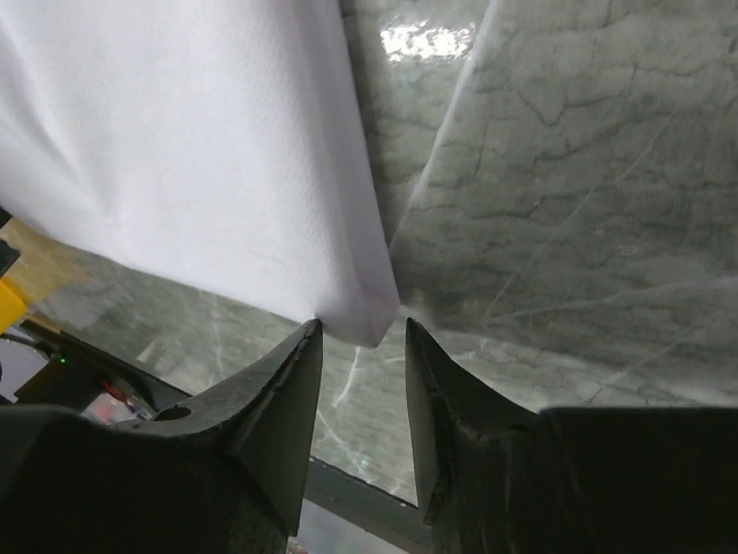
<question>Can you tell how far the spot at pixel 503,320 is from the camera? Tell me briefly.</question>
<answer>Looks like 13.7 centimeters.</answer>
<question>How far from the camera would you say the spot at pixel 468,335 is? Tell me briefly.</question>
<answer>Maybe 15.0 centimeters.</answer>
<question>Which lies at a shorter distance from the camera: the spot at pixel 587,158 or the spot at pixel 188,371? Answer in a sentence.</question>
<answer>The spot at pixel 587,158 is nearer.</answer>
